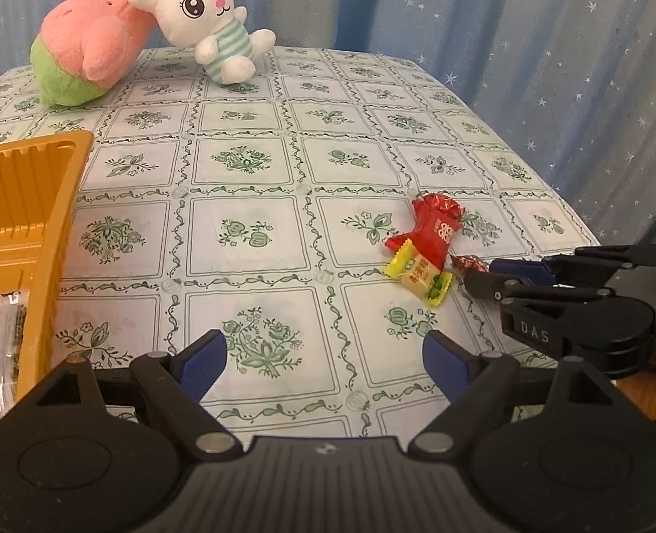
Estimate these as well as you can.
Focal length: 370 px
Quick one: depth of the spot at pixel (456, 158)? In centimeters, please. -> 38.4 centimeters
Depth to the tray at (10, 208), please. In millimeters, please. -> 210 millimeters
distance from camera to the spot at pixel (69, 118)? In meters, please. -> 0.328 meters
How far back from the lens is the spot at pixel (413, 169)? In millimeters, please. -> 354 millimeters
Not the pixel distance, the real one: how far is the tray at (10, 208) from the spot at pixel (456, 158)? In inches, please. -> 17.1 inches
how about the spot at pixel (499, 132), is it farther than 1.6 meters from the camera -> no
